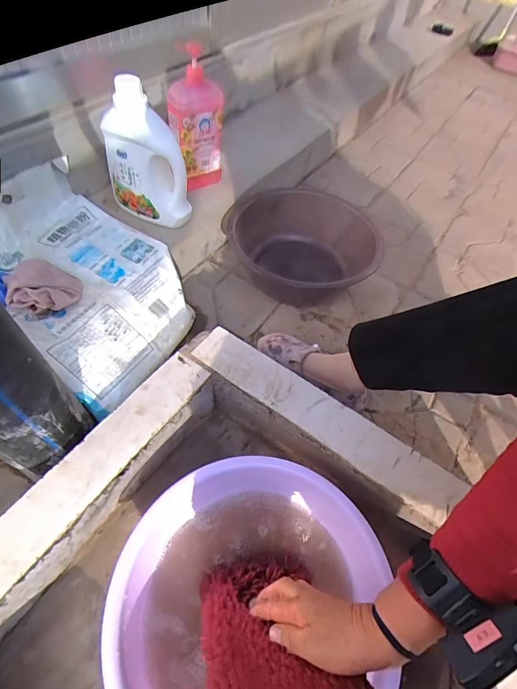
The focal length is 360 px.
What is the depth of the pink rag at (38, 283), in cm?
66.2
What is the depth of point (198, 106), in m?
0.78
